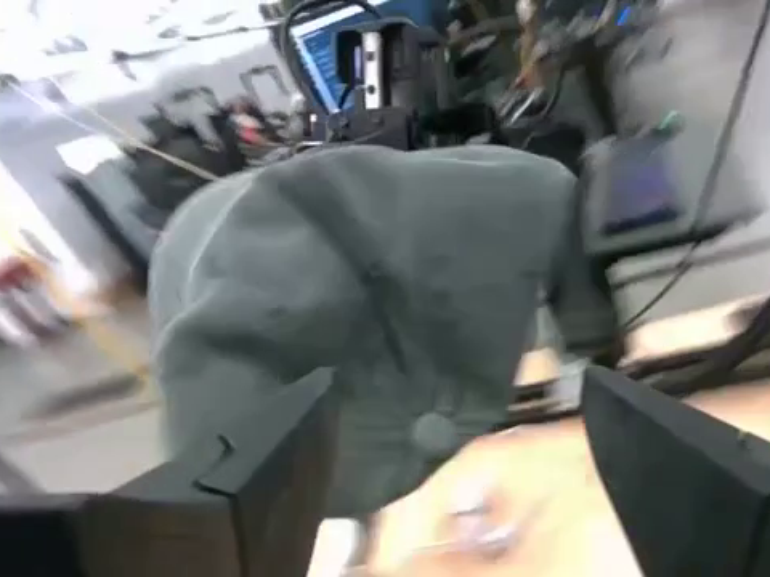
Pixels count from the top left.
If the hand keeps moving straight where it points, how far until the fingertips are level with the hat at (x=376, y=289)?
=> Still 6.0 centimetres.
